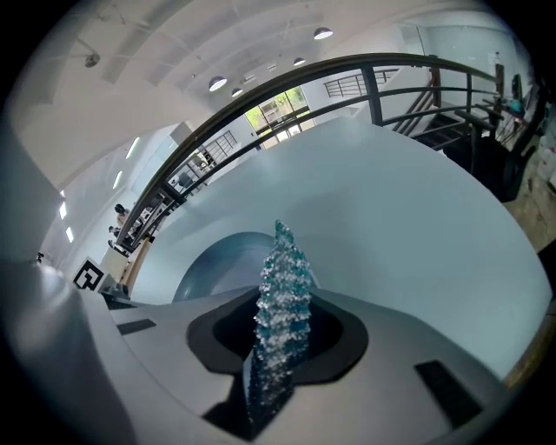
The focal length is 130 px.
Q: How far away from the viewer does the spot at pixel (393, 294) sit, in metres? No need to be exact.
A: about 0.09 metres
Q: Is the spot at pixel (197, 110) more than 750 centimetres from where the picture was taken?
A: no
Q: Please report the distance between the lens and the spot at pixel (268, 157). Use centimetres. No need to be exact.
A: about 47 centimetres
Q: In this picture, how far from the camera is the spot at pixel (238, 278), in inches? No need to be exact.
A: about 7 inches
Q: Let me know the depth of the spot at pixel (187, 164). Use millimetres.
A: about 2885 millimetres
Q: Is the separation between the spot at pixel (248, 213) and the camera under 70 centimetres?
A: yes
